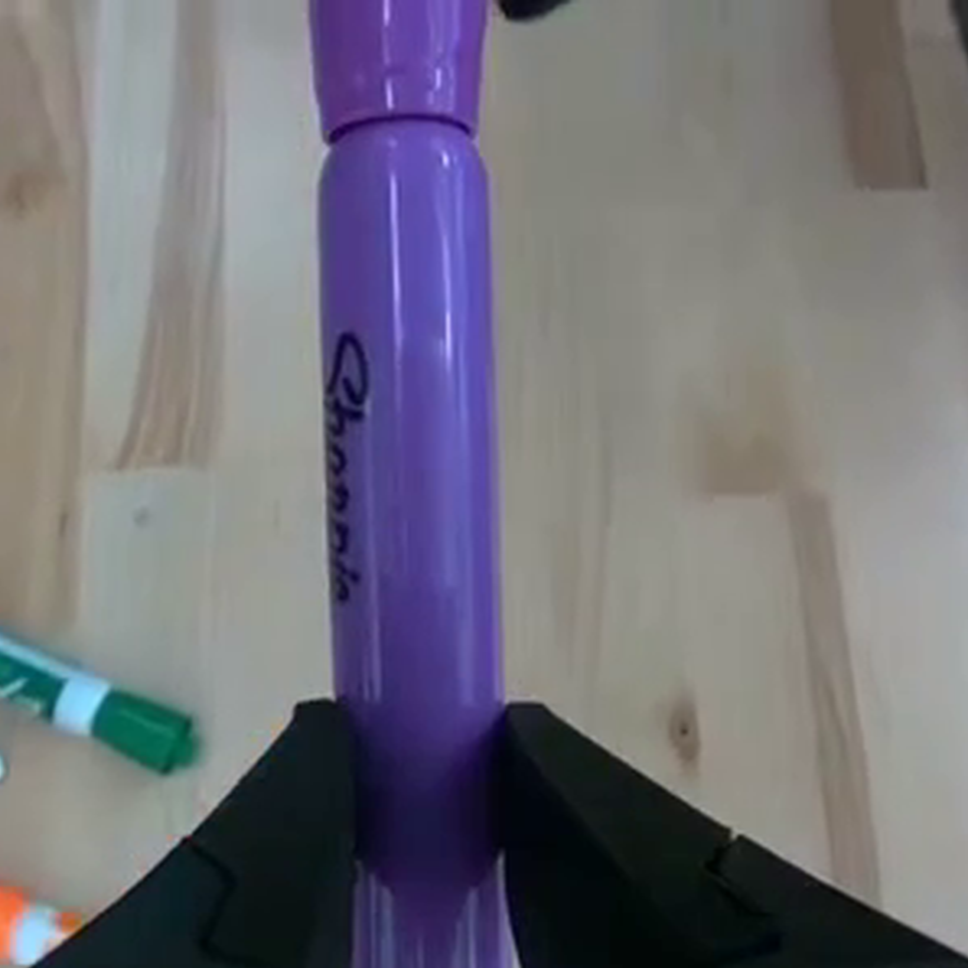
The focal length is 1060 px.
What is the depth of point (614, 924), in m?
0.072
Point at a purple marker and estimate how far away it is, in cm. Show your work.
Pixel: (396, 50)
Endpoints: (331, 545), (497, 541)
Span in the image = √((497 - 331)² + (545 - 541)²) = 166 px
True span ≈ 1.6 cm
Distance = focal length × true span / span in the image = 1060 × 1.6 / 166 = 10.2 cm
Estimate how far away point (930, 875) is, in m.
0.278
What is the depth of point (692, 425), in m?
0.312
